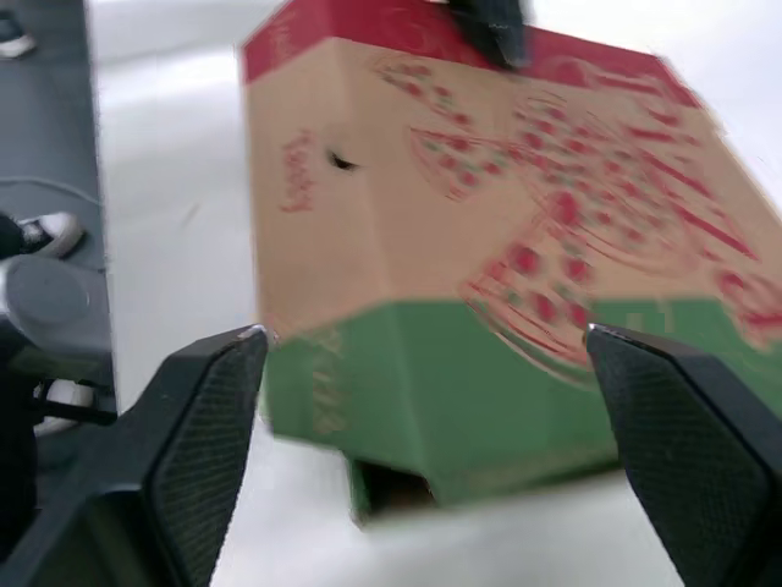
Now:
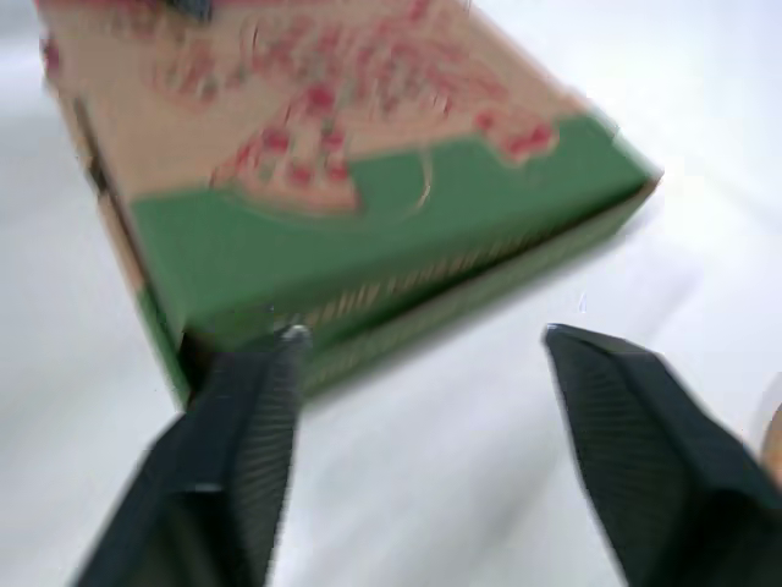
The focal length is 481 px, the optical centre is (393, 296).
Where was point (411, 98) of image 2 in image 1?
[653, 232]
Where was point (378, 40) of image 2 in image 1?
[626, 151]
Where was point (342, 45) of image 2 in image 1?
[592, 149]
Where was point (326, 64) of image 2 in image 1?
[576, 168]
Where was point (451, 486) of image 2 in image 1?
out of view
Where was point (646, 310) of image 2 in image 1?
out of view
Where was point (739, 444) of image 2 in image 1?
on the gripper
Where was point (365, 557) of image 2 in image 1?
out of view
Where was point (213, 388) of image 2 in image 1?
on the gripper
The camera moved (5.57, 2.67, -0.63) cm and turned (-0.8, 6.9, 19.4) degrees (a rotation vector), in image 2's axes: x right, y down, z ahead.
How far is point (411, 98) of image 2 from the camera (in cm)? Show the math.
In image 1: (653, 232)
Lens distortion: small
Corrected for the turn = (653, 232) rotated by (0.8, -6.9, -19.4) degrees = (549, 159)
Disparity in x = 549 - 411 = 138 px
Pixels from centre = 549 - 393 = 156 px
Depth = (focal length · move right - pixels from centre · move ahead) / disparity = (481 · 5.57 - 156 · (-0.63)) / 138 = (2679.17 - (-98.28)) / 138 = 2777.45 / 138 = 20.1 cm
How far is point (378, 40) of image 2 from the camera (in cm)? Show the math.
In image 1: (626, 151)
Lens distortion: small
Corrected for the turn = (626, 151) rotated by (0.8, -6.9, -19.4) degrees = (501, 93)
Disparity in x = 501 - 378 = 123 px
Pixels from centre = 501 - 393 = 108 px
Depth = (focal length · move right - pixels from centre · move ahead) / disparity = (481 · 5.57 - 108 · (-0.63)) / 123 = (2679.17 - (-68.04)) / 123 = 2747.21 / 123 = 22.3 cm
